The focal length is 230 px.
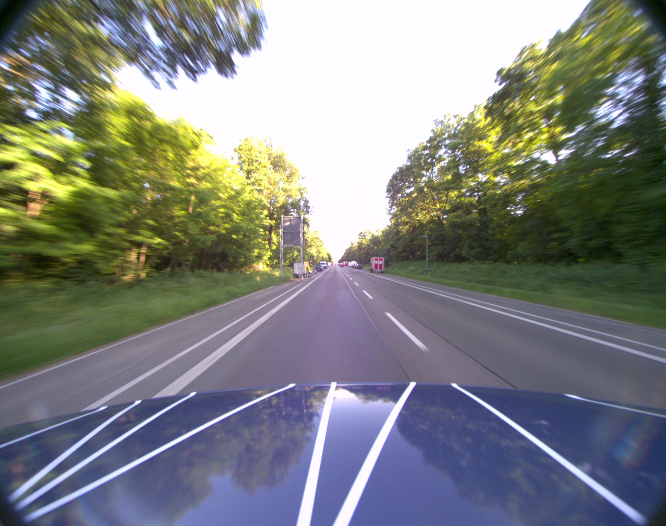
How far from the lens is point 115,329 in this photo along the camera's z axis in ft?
20.3

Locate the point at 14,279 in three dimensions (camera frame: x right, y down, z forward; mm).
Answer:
(-12715, 559, 9294)

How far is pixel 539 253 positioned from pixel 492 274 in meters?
3.61

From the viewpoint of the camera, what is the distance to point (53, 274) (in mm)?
11910

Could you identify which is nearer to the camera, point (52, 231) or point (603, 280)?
point (52, 231)

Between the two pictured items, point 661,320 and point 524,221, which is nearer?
point 661,320

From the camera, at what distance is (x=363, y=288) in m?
14.9

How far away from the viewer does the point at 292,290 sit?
14.9m

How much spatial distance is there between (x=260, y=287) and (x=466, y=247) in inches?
1040

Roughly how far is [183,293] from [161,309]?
6478 mm

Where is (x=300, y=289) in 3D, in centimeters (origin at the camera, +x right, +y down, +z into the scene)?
(-223, 160, 1547)

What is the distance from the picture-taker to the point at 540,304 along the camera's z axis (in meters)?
9.33

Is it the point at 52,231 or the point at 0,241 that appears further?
the point at 0,241

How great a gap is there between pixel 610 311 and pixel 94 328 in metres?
14.5

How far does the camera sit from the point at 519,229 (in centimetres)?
1924

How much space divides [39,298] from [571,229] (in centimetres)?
2787

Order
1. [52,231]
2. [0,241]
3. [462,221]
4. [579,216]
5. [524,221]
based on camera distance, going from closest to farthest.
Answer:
[52,231], [0,241], [579,216], [524,221], [462,221]

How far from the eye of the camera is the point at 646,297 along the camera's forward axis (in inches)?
373

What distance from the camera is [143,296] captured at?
11.3 meters

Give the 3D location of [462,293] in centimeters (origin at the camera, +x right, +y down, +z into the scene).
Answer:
(698, 154, 1273)

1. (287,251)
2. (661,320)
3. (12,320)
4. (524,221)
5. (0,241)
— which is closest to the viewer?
(661,320)

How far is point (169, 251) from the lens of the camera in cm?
1751

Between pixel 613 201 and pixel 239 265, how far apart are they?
30525 mm
